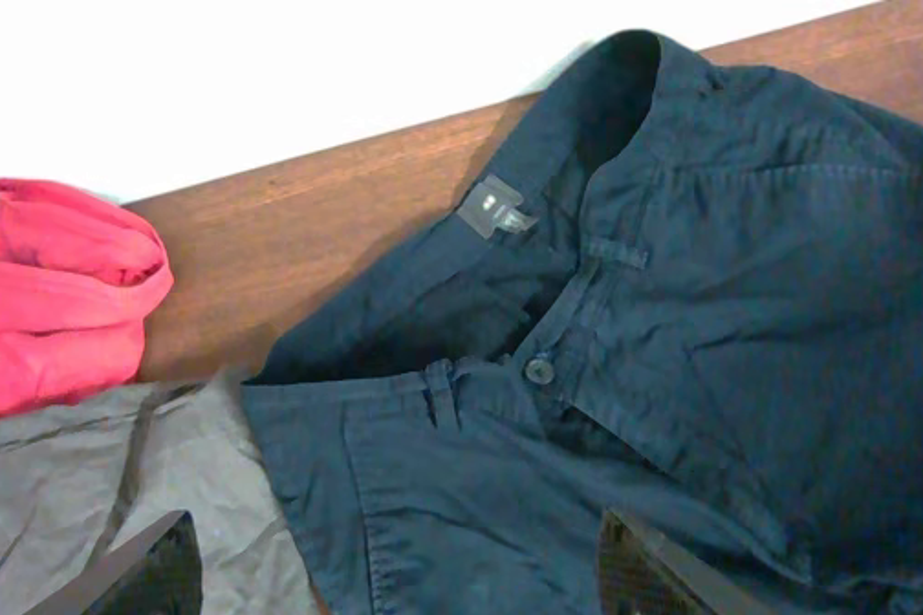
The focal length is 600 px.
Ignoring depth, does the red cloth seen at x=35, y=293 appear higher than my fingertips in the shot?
yes
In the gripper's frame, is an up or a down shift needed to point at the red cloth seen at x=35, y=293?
down
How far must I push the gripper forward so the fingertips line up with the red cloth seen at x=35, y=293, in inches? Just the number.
12
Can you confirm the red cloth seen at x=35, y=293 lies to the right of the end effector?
no
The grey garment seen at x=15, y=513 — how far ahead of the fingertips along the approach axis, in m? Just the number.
0.19
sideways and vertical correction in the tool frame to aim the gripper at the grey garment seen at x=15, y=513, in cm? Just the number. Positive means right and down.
(-23, 18)
